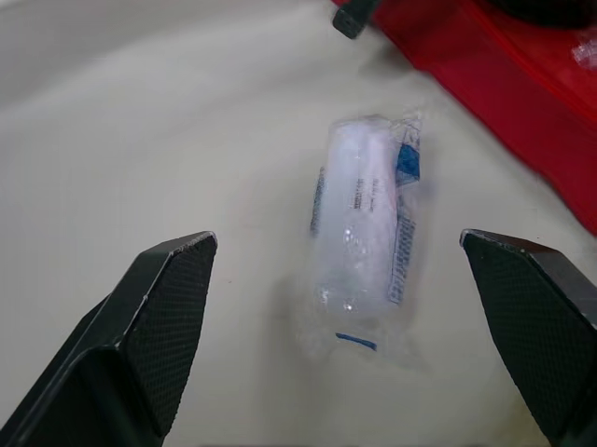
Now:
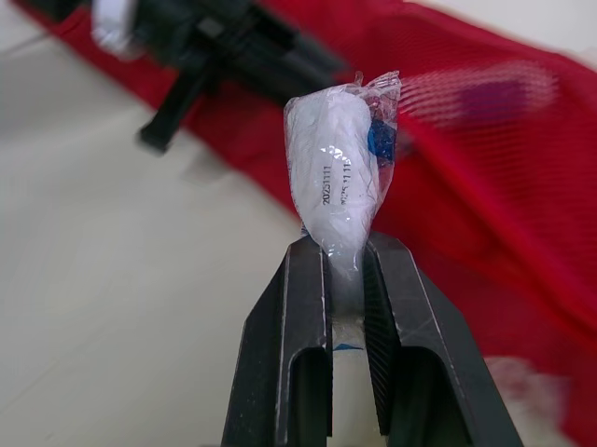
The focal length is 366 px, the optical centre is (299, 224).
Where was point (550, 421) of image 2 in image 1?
out of view
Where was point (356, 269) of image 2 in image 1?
moved
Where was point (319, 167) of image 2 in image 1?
moved
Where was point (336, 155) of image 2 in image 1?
moved
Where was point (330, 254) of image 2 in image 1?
moved
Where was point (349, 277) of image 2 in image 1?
moved
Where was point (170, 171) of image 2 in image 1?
[350, 63]
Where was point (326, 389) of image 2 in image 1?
on the gripper
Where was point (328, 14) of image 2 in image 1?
out of view
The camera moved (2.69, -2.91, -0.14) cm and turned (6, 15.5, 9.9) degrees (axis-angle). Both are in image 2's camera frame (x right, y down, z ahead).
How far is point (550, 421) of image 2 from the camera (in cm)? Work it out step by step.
Same point in image 1: out of view, so can't triangulate
Estimated depth ~ 12.3 cm
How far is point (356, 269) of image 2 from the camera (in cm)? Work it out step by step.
Same point in image 1: it moved, so can't triangulate
Estimated depth ~ 8.1 cm
